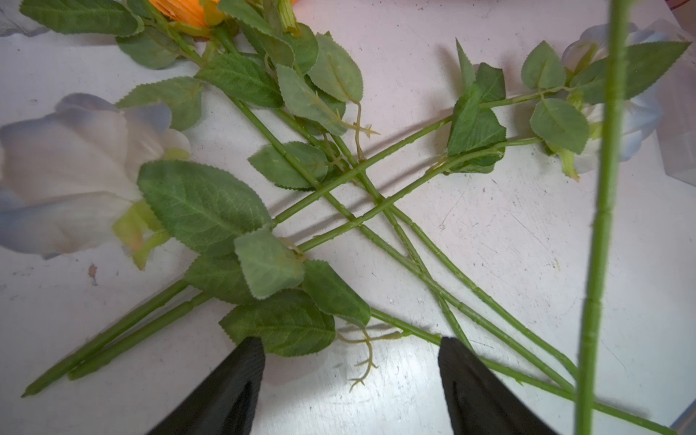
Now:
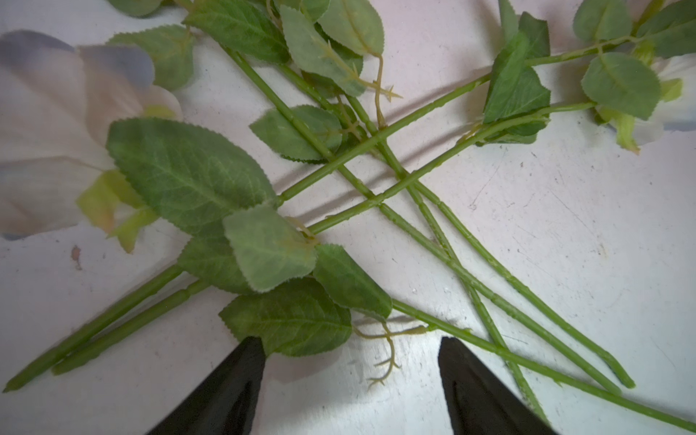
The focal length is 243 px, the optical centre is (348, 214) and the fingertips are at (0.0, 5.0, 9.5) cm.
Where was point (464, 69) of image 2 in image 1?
[432, 109]
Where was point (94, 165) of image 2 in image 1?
[126, 197]
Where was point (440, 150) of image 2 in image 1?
[412, 178]
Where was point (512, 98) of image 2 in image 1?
[472, 135]
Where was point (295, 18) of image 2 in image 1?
[288, 74]
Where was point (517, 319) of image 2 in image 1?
[481, 325]
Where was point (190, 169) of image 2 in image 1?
[201, 199]
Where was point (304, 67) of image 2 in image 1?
[295, 113]
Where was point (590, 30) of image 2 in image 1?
[534, 80]
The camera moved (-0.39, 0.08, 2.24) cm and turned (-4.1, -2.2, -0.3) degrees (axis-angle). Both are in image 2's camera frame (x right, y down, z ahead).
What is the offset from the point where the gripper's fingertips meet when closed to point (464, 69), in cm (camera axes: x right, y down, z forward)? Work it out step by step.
Match in image 1: (432, 109)
Lens distortion: small
With the camera's turn undone = (432, 109) rotated by (4.1, 2.2, 0.3) degrees = (446, 86)
Parallax in x = 446 - 464 = -18 px
Pixels from centre = 446 - 348 = 98 px
Depth = (focal length * move right - pixels from centre * move ahead) / parallax = (243 * (-0.39) - 98 * 2.24) / (-18) = (-94.77 - 219.52) / (-18) = -314.29 / (-18) = 17.5 cm
Right of the camera: about 8.3 cm
Down from the camera: about -9.8 cm
From the fingertips = (right, down, depth) - fingertips = (8.3, -9.8, 17.5) - (0.0, 5.0, 9.5) = (8.3, -14.8, 8.0) cm
Between the fingers? no
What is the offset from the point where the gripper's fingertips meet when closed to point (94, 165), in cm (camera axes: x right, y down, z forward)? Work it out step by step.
Match in image 1: (126, 197)
Lens distortion: small
With the camera's turn undone = (126, 197) rotated by (4.1, 2.2, 0.3) degrees = (141, 179)
Parallax in x = 141 - 94 = 47 px
Pixels from centre = 141 - 348 = -207 px
Depth = (focal length * move right - pixels from centre * move ahead) / parallax = (243 * (-0.39) - (-207) * 2.24) / 47 = (-94.77 - (-463.68)) / 47 = 368.91 / 47 = 7.8 cm
Right of the camera = (x - centre x) * depth / focal length = (94 - 348) * 7.8 / 243 = -8.2 cm
Down from the camera = (y - centre y) * depth / focal length = (165 - 214) * 7.8 / 243 = -1.6 cm
From the fingertips = (right, down, depth) - fingertips = (-8.2, -1.6, 7.8) - (0.0, 5.0, 9.5) = (-8.2, -6.6, -1.7) cm
Between the fingers? no
